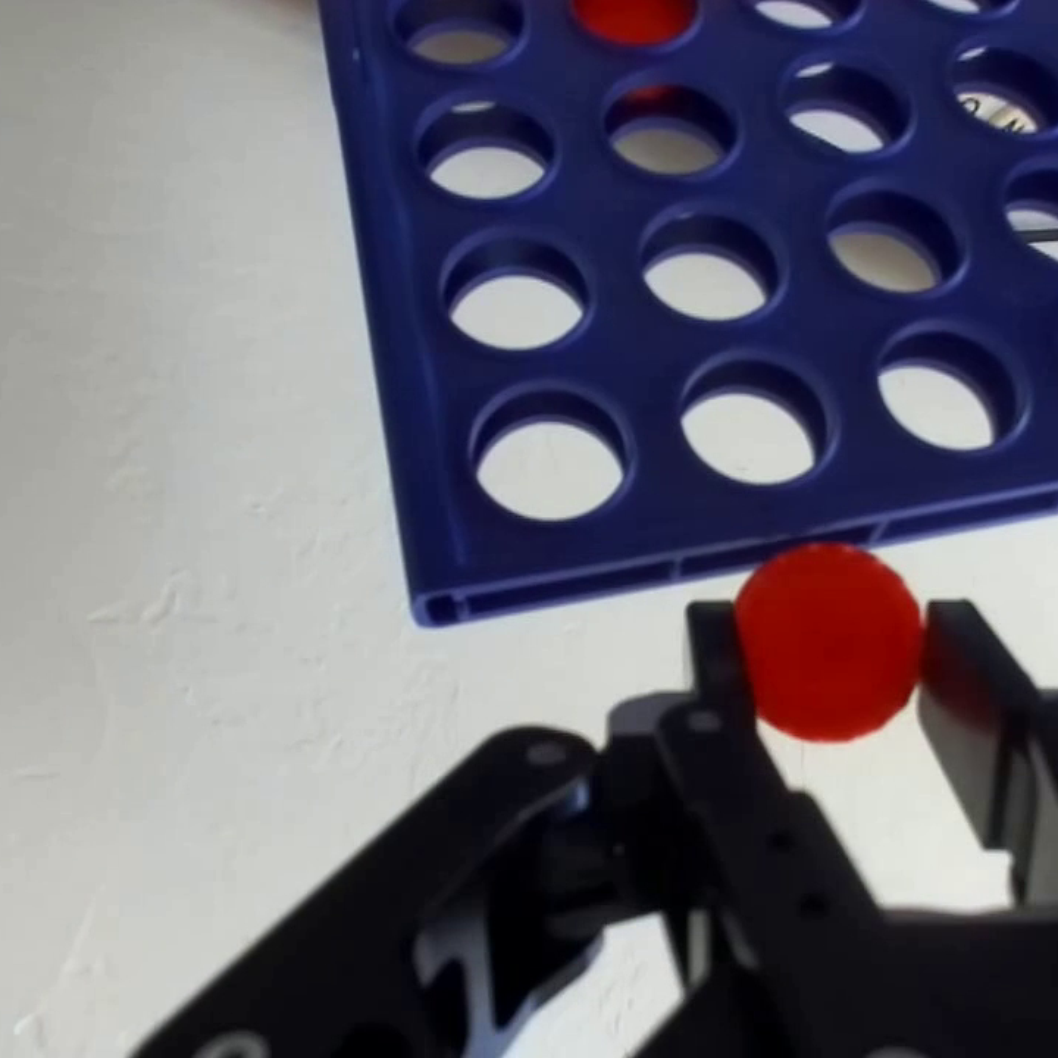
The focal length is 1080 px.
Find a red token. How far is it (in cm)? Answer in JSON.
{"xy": [829, 614], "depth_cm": 16.0}
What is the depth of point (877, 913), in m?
0.089
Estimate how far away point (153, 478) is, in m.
0.268
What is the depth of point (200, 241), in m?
0.302
